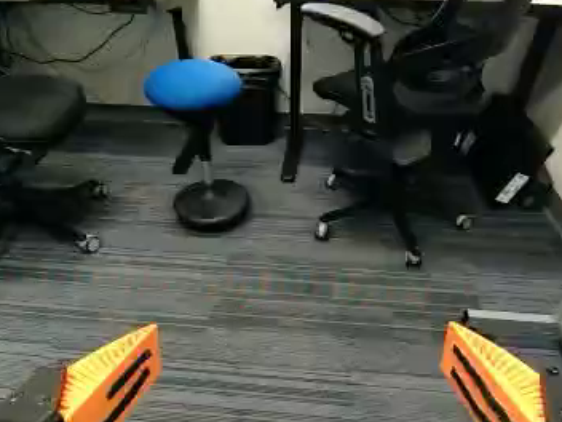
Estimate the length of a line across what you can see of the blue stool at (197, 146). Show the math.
True size ≈ 61.4 cm
Endpoints: (190, 59), (204, 231)
Size in the image = √((204 - 190)² + (231 - 59)²) = 173 px
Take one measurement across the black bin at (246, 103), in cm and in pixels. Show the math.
True size ≈ 44.9 cm
Endpoints: (246, 56), (246, 144)
Size in the image = 144 - 56 = 88 px
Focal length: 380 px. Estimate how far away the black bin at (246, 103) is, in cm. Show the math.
Depth = focal length · true size / size in the image = 380 · 44.9 / 88 = 193.9 cm
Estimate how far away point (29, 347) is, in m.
1.151
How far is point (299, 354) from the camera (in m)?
1.144
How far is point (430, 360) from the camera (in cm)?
113.1
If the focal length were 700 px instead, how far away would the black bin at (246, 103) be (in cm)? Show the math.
Depth = focal length · true size / size in the image = 700 · 44.9 / 88 = 357.2 cm
